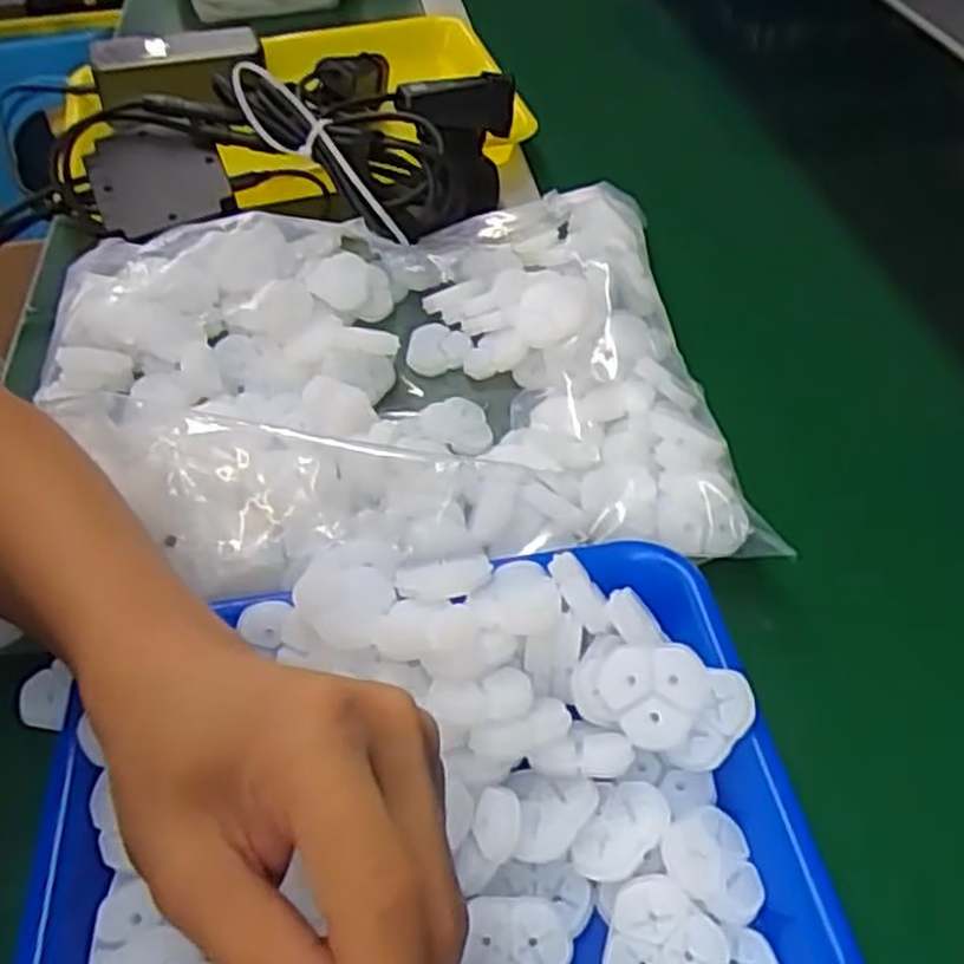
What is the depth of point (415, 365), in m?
0.422
